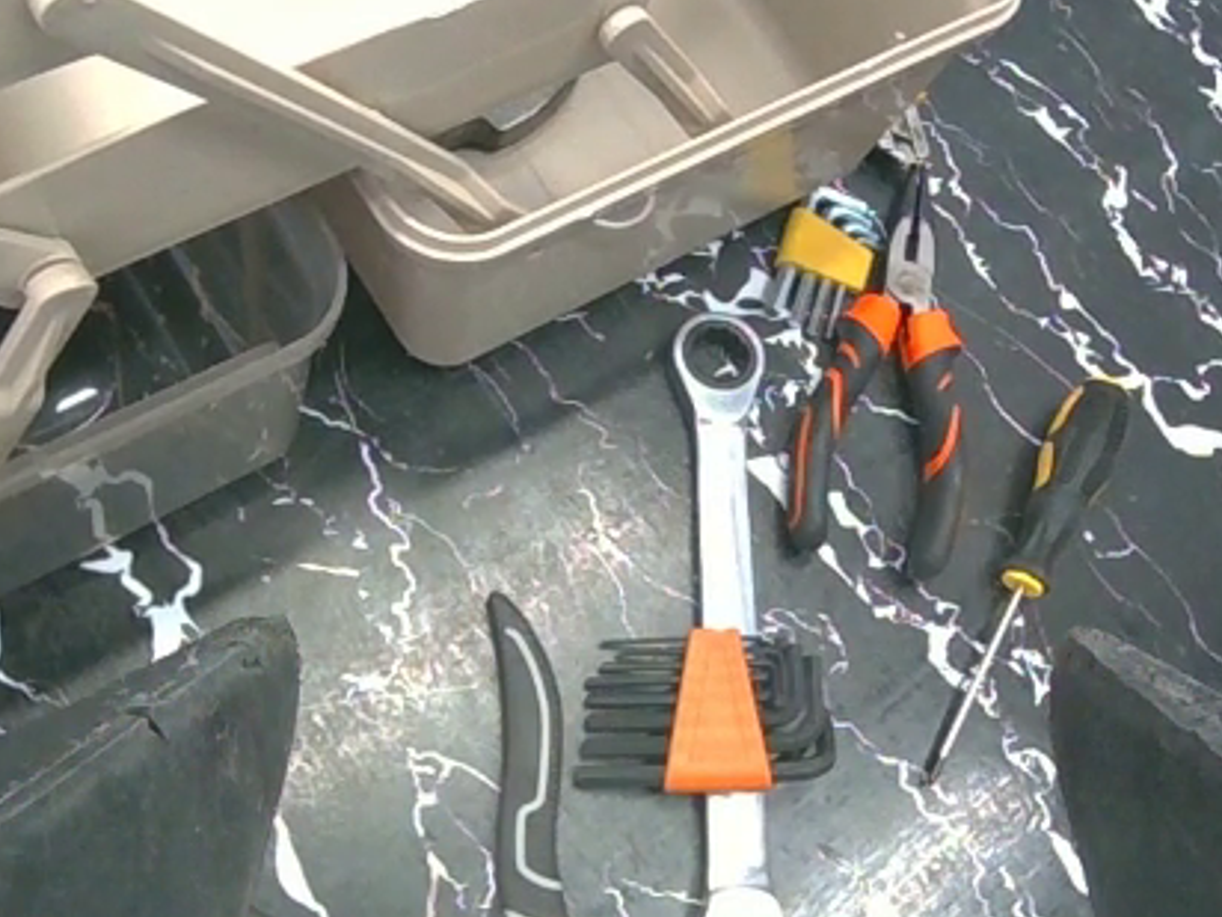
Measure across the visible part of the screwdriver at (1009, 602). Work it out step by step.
Real size ≈ 15.4 cm
Edge pixels: (928, 782), (1111, 380)
Size in pixels = √((1111 − 928)² + (782 − 380)²) = 442 px
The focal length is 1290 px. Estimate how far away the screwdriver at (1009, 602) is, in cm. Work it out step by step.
Distance from the camera = focal length × real size / size in pixels = 1290 × 15.4 / 442 = 44.9 cm
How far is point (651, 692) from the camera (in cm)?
39.8
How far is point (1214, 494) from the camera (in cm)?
47.4
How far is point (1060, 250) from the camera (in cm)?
49.4
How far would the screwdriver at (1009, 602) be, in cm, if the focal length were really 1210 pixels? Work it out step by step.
Distance from the camera = focal length × real size / size in pixels = 1210 × 15.4 / 442 = 42.2 cm
